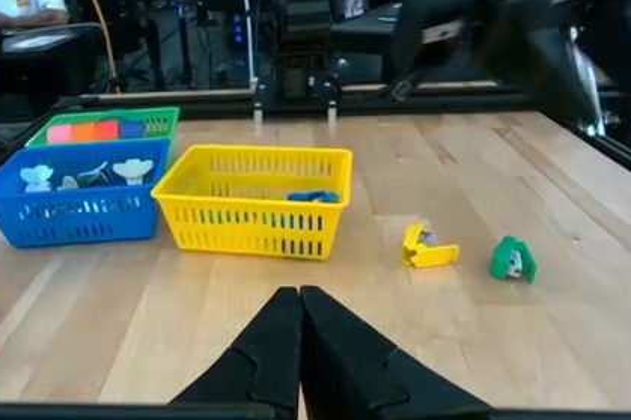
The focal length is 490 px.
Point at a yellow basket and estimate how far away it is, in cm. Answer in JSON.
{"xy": [237, 219], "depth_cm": 37.2}
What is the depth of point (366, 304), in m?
0.334
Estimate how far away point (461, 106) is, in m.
0.697
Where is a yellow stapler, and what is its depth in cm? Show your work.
Position in the image: (423, 255)
Edge pixels: (403, 244), (457, 250)
Size in pixels = √((457 − 403)² + (250 − 244)²) = 54 px
True size ≈ 4.0 cm
Depth = focal length × true size ÷ size in pixels = 490 × 4.0 ÷ 54 = 36.3 cm
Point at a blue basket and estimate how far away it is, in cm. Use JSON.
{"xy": [103, 213], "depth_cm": 40.7}
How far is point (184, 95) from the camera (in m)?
0.799
